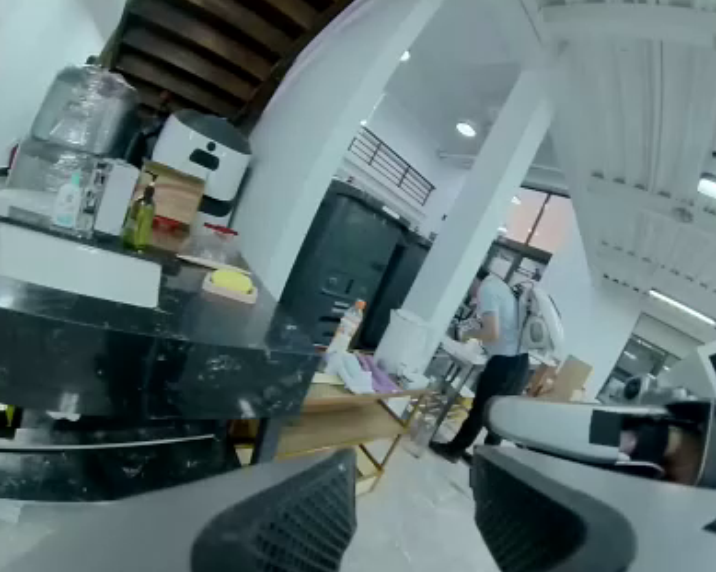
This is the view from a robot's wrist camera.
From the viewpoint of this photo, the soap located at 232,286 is 2.1 feet away.
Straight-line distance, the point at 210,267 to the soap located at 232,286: 0.6 feet.
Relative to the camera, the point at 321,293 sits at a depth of 4.9 feet.
